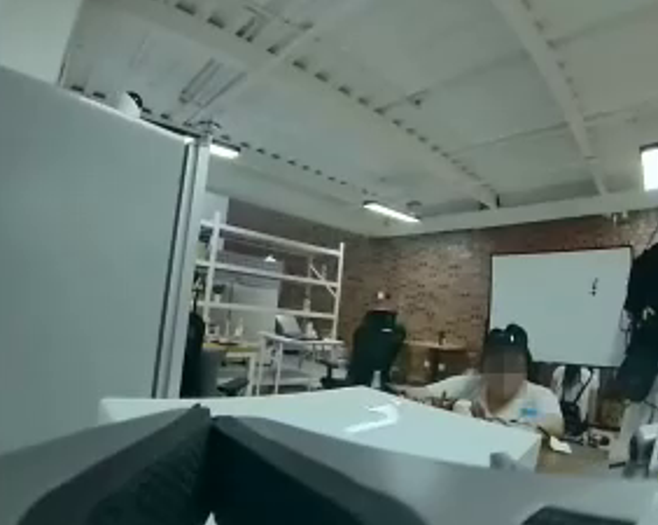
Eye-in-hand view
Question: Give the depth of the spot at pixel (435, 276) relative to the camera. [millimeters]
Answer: ~5684 mm

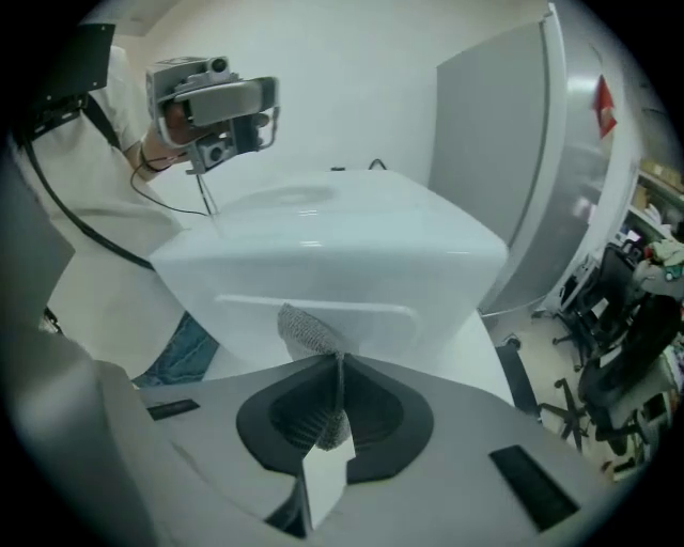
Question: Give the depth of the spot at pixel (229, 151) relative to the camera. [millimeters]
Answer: ~140 mm

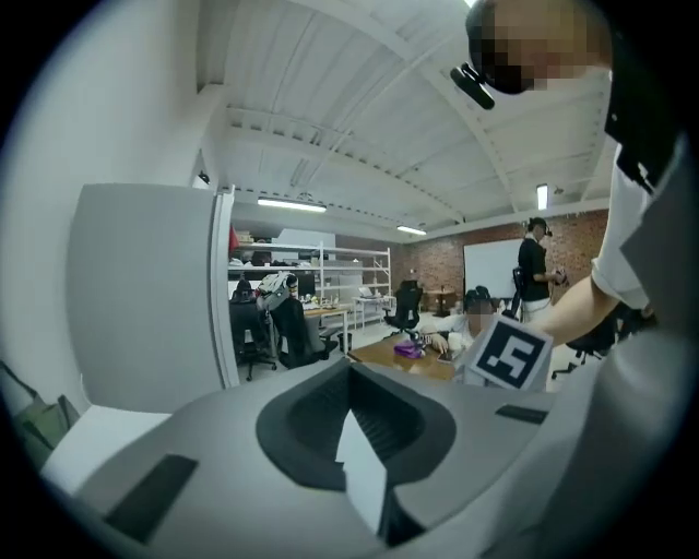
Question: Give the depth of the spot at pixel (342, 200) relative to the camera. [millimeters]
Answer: ~3620 mm

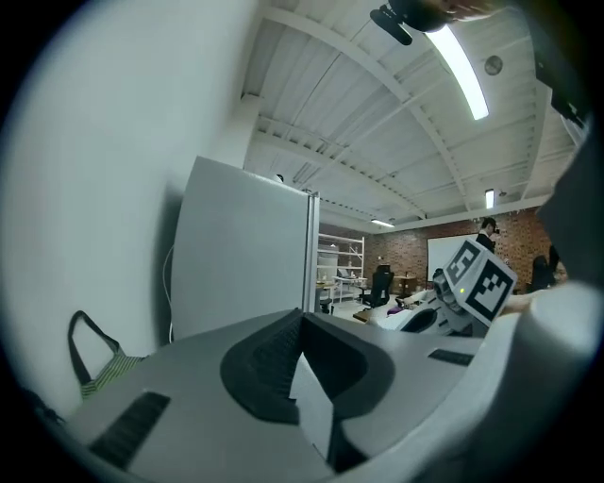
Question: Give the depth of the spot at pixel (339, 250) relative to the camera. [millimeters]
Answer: ~4743 mm

